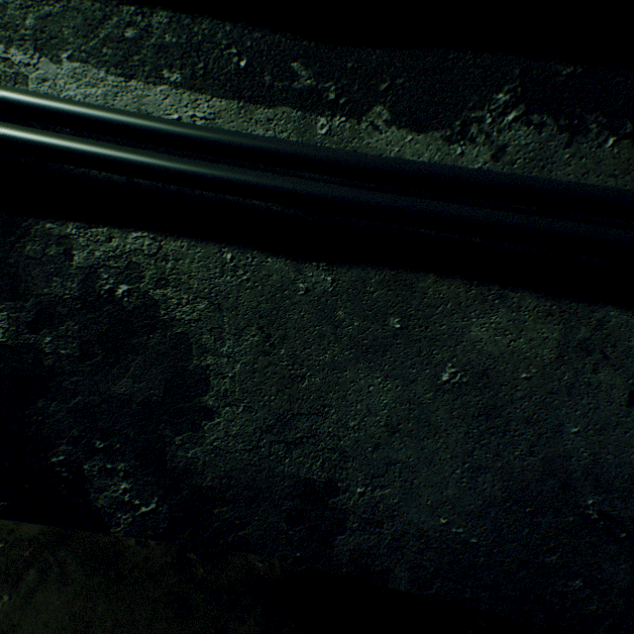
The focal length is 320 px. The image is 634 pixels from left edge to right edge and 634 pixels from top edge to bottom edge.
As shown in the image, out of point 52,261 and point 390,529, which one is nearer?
point 52,261

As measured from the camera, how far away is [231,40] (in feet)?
2.61

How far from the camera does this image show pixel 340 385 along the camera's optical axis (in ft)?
2.95

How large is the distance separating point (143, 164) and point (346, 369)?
725mm

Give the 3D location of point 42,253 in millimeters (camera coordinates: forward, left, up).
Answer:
(854, 740, 172)

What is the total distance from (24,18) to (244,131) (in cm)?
59

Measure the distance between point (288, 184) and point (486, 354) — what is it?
2.22ft

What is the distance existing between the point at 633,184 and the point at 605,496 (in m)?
0.81

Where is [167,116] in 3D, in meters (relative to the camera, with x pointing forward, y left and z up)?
(0.82, 0.38, 0.52)

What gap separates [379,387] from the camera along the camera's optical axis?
89 cm

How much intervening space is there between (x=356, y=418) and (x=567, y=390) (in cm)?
57

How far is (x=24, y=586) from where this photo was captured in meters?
0.77

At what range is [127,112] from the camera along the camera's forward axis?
775 millimetres

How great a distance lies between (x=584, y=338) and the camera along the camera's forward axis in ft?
2.71

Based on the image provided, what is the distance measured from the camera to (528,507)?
2.90ft

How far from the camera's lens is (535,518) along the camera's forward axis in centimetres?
88

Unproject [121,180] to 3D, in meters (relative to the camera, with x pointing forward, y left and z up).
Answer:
(0.83, 0.52, 0.36)

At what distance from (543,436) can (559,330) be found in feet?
0.96

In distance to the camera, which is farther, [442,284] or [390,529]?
[390,529]

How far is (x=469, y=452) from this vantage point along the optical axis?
88 cm
